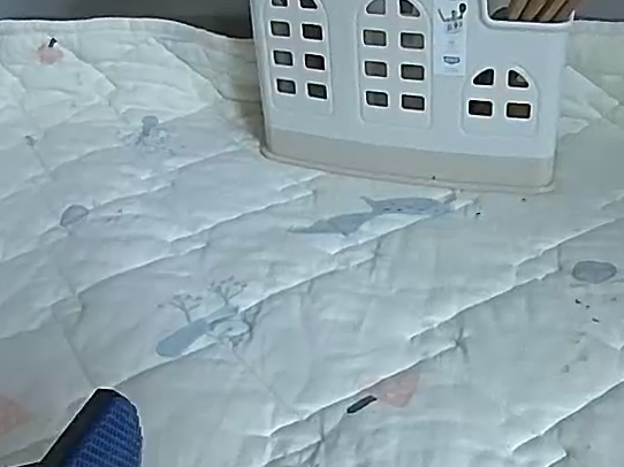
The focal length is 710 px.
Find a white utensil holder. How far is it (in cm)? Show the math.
Location: (387, 74)
Opposite edges: (257, 61), (562, 76)
Size in pixels = √((562 − 257)² + (76 − 61)²) = 305 px
Actual size ≈ 18.7 cm
Depth = focal length × actual size / size in pixels = 710 × 18.7 / 305 = 43.5 cm
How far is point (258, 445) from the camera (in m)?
0.266
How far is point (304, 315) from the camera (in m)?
0.333
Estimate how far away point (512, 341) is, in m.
0.319
